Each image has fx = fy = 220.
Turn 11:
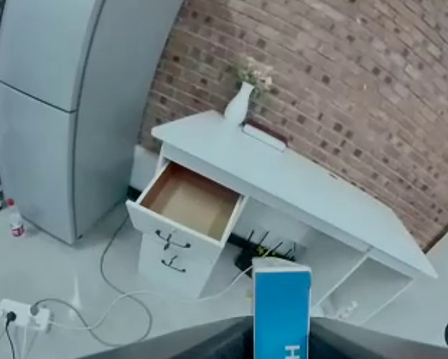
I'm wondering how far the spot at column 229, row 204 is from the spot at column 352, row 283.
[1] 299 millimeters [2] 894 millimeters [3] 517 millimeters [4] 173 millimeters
[2] 894 millimeters
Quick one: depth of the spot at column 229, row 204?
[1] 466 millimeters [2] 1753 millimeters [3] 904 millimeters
[3] 904 millimeters
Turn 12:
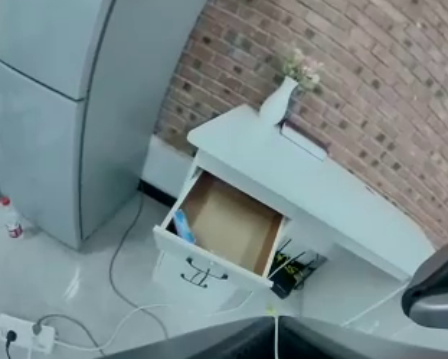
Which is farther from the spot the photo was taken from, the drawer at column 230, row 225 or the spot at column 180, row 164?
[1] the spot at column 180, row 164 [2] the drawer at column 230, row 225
[1] the spot at column 180, row 164
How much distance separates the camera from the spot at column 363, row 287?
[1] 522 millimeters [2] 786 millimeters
[2] 786 millimeters
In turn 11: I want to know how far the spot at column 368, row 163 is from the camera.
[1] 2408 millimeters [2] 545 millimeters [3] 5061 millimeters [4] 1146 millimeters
[4] 1146 millimeters
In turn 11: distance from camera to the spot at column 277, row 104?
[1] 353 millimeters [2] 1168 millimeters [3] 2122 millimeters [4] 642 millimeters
[2] 1168 millimeters
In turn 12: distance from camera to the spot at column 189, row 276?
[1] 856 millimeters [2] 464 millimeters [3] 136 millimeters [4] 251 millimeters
[1] 856 millimeters
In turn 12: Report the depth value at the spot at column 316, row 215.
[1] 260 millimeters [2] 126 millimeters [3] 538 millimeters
[3] 538 millimeters
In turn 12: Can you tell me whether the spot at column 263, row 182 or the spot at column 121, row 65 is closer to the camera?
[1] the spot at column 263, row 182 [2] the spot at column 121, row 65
[1] the spot at column 263, row 182
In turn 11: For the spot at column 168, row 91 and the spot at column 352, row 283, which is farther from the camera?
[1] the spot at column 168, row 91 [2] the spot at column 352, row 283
[1] the spot at column 168, row 91
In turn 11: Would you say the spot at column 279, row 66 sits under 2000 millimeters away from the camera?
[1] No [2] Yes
[2] Yes
